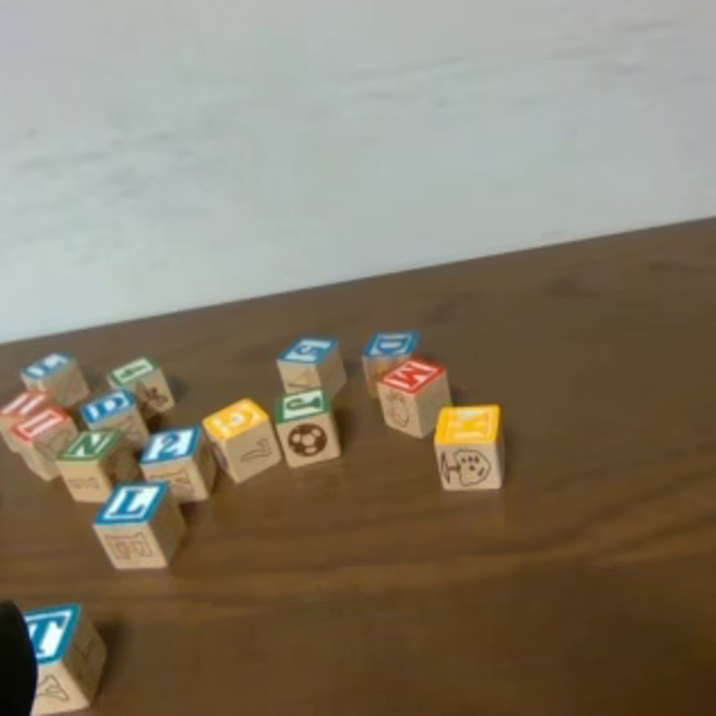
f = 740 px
From the image, the width of the blue-lettered cube at pixel x=139, y=528 is estimated at 44 mm.
In this image, the depth of the yellow block at pixel x=469, y=426 is roughly 362 mm.
In camera coordinates, the blue-lettered cube at pixel x=139, y=528 has a depth of 349 mm.
A string stretched from the yellow block at pixel x=469, y=426 to the blue-lettered cube at pixel x=139, y=528 would measure 165 mm.
